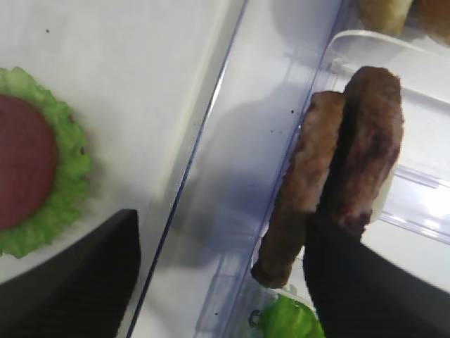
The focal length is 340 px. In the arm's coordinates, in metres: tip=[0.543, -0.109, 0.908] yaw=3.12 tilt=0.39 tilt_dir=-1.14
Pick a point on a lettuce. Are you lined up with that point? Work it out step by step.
Lettuce: at (36, 232)
Where the gripper would land: (251, 193)
Gap right in the image ≈ -0.128 m
Gap up in the image ≈ -0.024 m
Image right, in the arm's axes = (cos(yaw), sin(yaw)) = (cos(3.12), sin(3.12)) = (-1.000, 0.022)
Image up, in the arm's axes = (-sin(yaw), cos(yaw)) = (-0.022, -1.000)
Move = gap right · image right + gap up · image up = -0.128 · (-1.000, 0.022) + (-0.024) · (-0.022, -1.000) = (0.129, 0.021) m
Goal = tip + move = (0.543, -0.109) + (0.129, 0.021) = (0.672, -0.088) m
Distance to move = √(0.129² + 0.021²) = 0.131 m
Lined up (within 0.02 m)? 0.131 ≥ 0.02, so no
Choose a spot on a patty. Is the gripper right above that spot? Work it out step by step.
Patty: at (29, 154)
Where the gripper would land: (251, 193)
Gap right in the image ≈ -0.128 m
Gap up in the image ≈ 0.023 m
Image right, in the arm's axes = (cos(yaw), sin(yaw)) = (cos(3.12), sin(3.12)) = (-1.000, 0.022)
Image up, in the arm's axes = (-sin(yaw), cos(yaw)) = (-0.022, -1.000)
Move = gap right · image right + gap up · image up = -0.128 · (-1.000, 0.022) + 0.023 · (-0.022, -1.000) = (0.127, -0.026) m
Goal = tip + move = (0.543, -0.109) + (0.127, -0.026) = (0.670, -0.135) m
Distance to move = √(0.127² + (-0.026)²) = 0.130 m
Lined up (within 0.02 m)? 0.130 ≥ 0.02, so no
